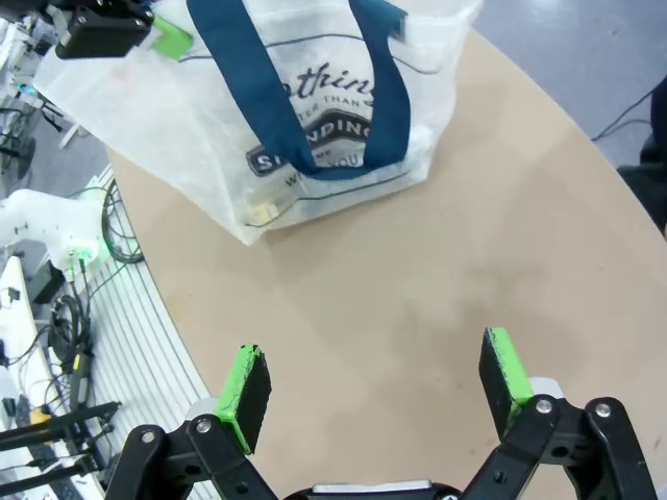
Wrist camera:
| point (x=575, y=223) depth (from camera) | 0.365 m |
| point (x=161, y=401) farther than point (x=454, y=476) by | 0.309 m |
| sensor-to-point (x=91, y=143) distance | 2.167 m |
